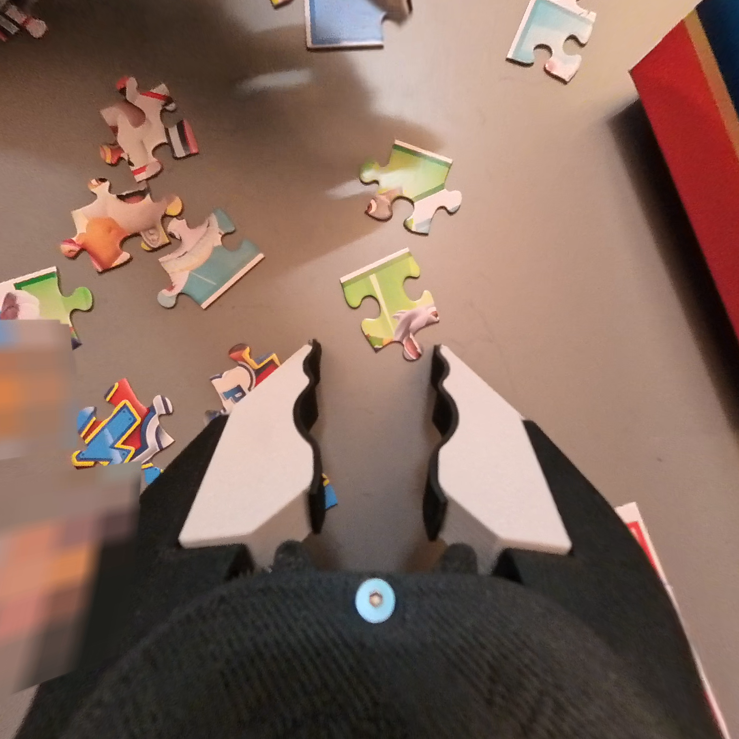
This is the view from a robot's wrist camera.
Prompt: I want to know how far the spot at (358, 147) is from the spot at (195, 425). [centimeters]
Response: 15.5 cm

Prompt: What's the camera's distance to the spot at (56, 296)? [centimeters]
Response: 15.9 cm

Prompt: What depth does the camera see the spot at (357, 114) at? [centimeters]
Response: 16.3 cm

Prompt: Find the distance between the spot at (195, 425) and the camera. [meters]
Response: 0.155 m

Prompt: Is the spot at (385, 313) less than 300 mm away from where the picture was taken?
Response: yes

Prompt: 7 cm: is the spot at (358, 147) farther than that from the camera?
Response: yes

